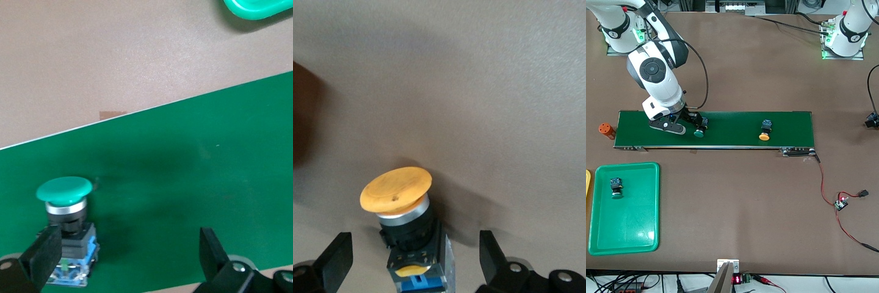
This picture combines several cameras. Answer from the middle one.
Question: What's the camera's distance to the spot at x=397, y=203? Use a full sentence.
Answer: The distance from the camera to the spot at x=397, y=203 is 11.4 cm.

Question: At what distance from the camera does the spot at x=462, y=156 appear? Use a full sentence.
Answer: From the viewpoint of this photo, the spot at x=462, y=156 is 13.4 cm away.

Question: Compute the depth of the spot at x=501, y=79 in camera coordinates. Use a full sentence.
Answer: The estimated depth of the spot at x=501, y=79 from the camera is 11.8 cm.

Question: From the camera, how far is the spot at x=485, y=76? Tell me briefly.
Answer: The depth at the spot at x=485, y=76 is 11.8 cm.

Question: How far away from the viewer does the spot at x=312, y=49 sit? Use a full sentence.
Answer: The range from the camera to the spot at x=312, y=49 is 11.8 cm.

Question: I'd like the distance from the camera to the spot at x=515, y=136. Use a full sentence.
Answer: The picture puts the spot at x=515, y=136 at a depth of 12.8 cm.

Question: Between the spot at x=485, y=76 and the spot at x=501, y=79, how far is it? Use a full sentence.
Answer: Measured in 3D, the distance from the spot at x=501, y=79 to the spot at x=485, y=76 is 0.8 cm.

